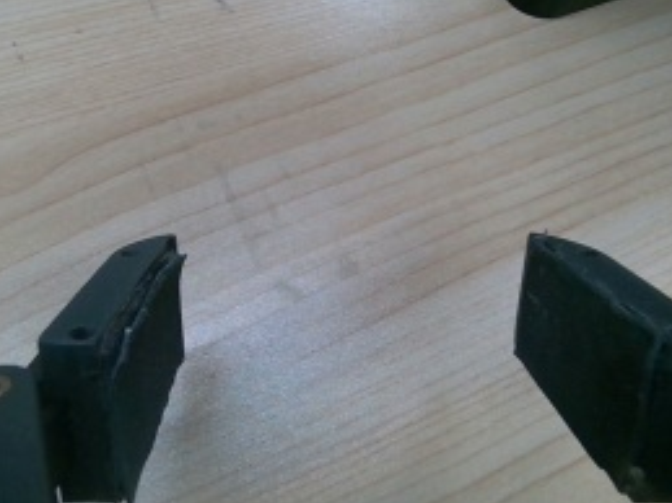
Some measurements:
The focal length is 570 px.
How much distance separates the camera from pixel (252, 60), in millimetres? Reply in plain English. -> Pixel (252, 60) has a depth from the camera of 167 mm.
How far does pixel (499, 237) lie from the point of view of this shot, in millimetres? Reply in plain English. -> Measured from the camera, pixel (499, 237) is 153 mm away.
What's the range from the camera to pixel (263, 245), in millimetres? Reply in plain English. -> The camera is separated from pixel (263, 245) by 143 mm.
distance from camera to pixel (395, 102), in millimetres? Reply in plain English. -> Measured from the camera, pixel (395, 102) is 167 mm away.
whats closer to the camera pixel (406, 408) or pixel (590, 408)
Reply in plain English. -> Of pixel (590, 408) and pixel (406, 408), the one nearer the lens is pixel (590, 408).
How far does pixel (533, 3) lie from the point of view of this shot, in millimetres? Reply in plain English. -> Pixel (533, 3) lies at roughly 185 mm from the camera.
